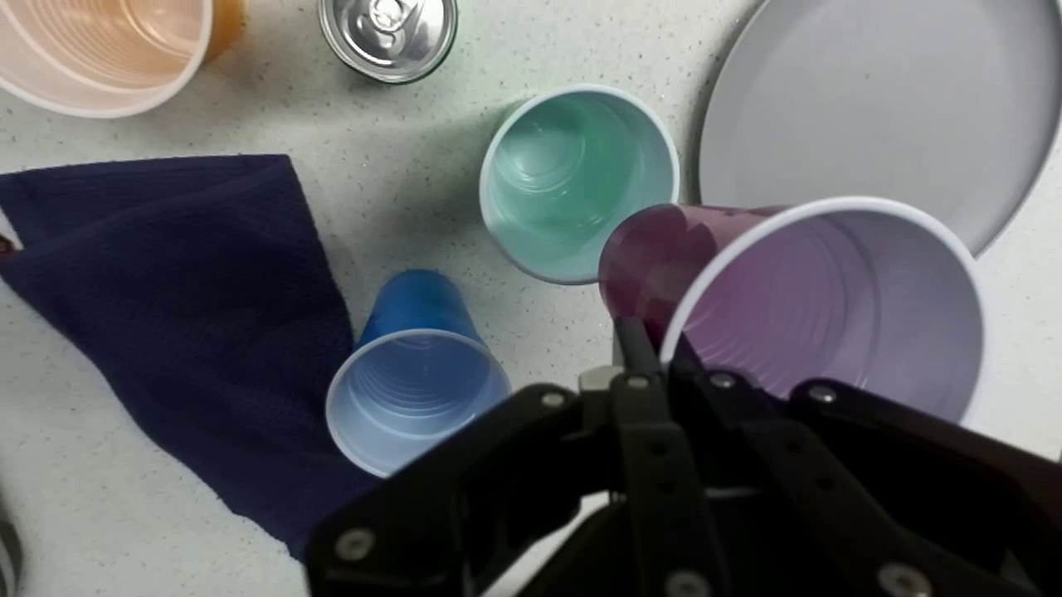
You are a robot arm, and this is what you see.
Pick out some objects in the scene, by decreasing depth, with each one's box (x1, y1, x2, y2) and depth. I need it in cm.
1. gray plate: [699, 0, 1062, 255], 40.8 cm
2. green plastic cup: [480, 85, 679, 284], 37.4 cm
3. navy blue cloth: [0, 156, 374, 557], 35.9 cm
4. blue plastic cup: [326, 270, 510, 478], 35.0 cm
5. orange plastic cup: [0, 0, 243, 119], 26.5 cm
6. silver metal can: [319, 0, 458, 84], 24.7 cm

